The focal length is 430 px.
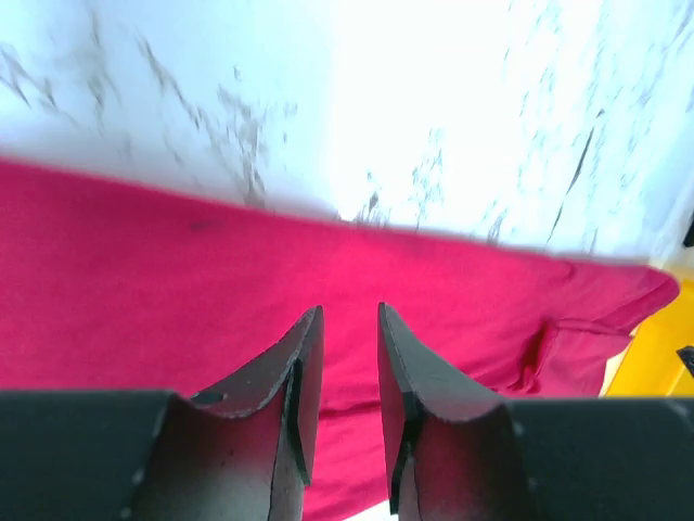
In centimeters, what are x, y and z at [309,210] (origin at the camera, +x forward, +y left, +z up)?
(19.9, 2.0, 2.5)

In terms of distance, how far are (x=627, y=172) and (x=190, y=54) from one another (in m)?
0.365

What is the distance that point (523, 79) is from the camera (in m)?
0.246

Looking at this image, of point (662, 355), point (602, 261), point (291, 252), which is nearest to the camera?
point (291, 252)

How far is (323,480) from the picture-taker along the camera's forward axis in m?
0.274

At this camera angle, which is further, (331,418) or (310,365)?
(331,418)

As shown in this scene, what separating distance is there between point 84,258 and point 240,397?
11.0cm

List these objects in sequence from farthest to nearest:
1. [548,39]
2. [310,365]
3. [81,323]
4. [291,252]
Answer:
[548,39], [291,252], [81,323], [310,365]

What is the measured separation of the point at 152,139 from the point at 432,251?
16.2cm

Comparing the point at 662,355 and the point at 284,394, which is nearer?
the point at 284,394

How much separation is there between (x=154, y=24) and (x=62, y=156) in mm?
53

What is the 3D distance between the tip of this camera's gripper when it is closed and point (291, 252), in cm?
5.8

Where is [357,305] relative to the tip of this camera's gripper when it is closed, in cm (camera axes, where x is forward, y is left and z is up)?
(8.6, -0.4, -0.5)

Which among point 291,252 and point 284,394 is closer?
point 284,394

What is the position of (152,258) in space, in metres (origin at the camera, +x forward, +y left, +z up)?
(0.161, 0.076, 0.001)

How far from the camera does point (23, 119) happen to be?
0.129m

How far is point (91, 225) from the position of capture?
146 mm

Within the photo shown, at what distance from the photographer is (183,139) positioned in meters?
0.156

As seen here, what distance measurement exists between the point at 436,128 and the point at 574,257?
21.8 cm

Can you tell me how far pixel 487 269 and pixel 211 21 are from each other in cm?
21.9

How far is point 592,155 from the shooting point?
32.1cm

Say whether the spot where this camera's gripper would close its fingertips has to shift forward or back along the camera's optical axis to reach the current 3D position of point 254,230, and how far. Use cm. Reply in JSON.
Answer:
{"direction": "forward", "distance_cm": 3.1}

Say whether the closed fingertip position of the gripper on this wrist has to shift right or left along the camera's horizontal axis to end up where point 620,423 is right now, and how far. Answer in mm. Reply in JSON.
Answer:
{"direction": "right", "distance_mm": 22}

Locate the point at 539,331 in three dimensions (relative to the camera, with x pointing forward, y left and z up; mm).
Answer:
(363, -160, -59)

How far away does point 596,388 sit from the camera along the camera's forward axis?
1.669ft

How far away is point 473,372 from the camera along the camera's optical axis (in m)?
0.330

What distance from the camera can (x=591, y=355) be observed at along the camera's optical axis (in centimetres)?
44.0
